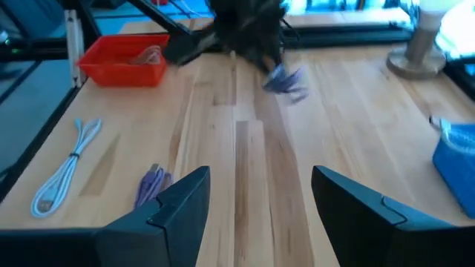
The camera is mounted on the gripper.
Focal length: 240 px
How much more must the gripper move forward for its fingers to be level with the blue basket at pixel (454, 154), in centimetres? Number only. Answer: 17
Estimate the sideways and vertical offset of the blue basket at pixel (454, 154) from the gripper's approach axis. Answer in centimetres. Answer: right: 25, then down: 7
